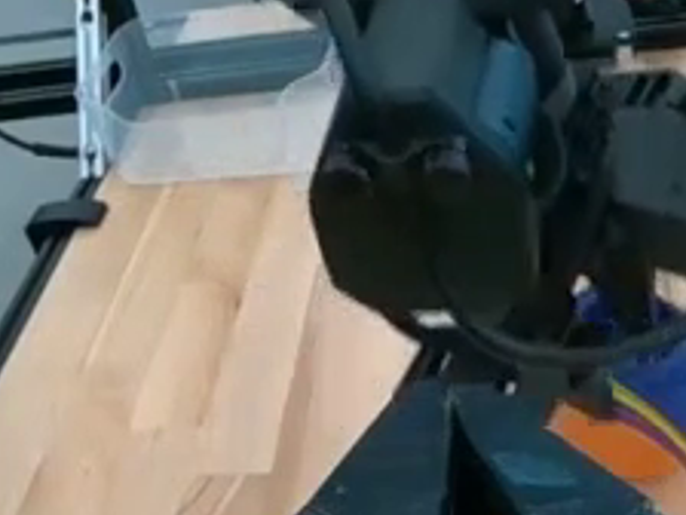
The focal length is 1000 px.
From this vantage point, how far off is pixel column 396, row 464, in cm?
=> 8.2
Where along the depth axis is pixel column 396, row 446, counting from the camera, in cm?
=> 8.6
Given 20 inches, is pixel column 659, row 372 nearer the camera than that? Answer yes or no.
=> yes
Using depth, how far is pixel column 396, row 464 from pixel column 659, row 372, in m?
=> 0.346
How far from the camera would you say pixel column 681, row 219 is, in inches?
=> 12.6
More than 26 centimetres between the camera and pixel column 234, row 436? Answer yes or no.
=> yes
